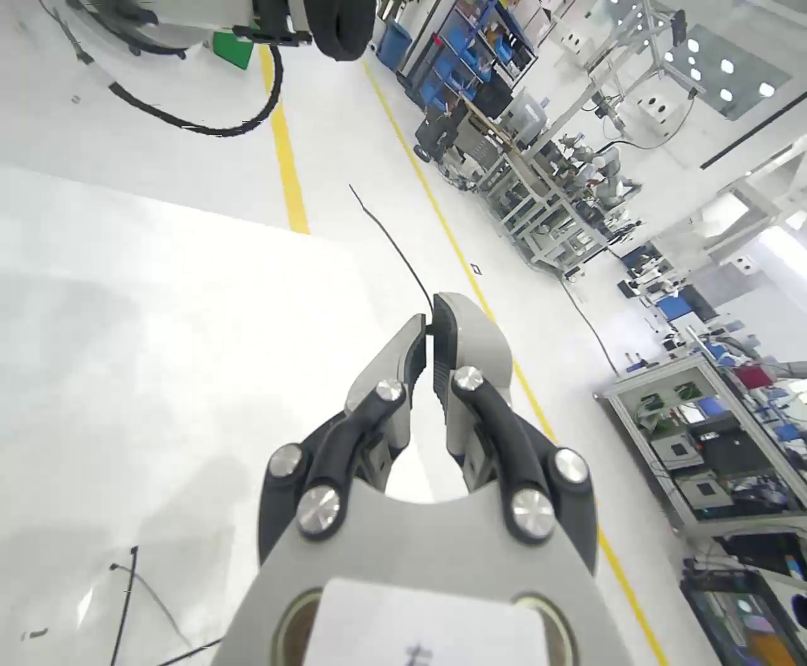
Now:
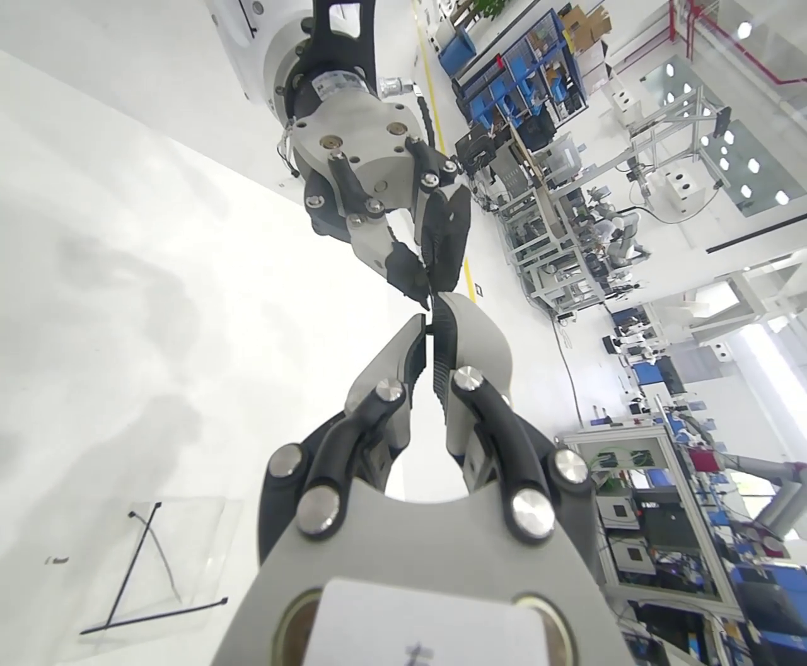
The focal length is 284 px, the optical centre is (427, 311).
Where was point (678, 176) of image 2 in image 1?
[651, 101]
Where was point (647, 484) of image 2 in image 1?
[701, 416]
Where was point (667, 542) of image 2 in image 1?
[738, 469]
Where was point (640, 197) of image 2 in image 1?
[615, 131]
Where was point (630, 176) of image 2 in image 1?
[599, 113]
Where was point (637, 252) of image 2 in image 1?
[627, 187]
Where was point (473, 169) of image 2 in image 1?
[440, 153]
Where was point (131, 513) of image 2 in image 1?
[113, 565]
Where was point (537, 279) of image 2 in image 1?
[533, 243]
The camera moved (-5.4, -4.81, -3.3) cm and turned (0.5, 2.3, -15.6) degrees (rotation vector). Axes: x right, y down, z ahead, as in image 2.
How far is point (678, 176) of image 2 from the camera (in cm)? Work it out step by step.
In image 1: (651, 101)
Lens distortion: small
Corrected for the turn = (651, 101) rotated by (-0.5, -2.3, 15.6) degrees = (677, 175)
Shift in x = 677 - 678 = -1 px, too small to triangulate
Estimated depth ≈ 581.1 cm
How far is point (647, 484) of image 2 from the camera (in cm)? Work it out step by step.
In image 1: (701, 416)
Lens distortion: small
Corrected for the turn = (701, 416) rotated by (-0.5, -2.3, 15.6) degrees = (644, 481)
Shift in x = 644 - 647 = -3 px, too small to triangulate
Estimated depth ≈ 285.2 cm
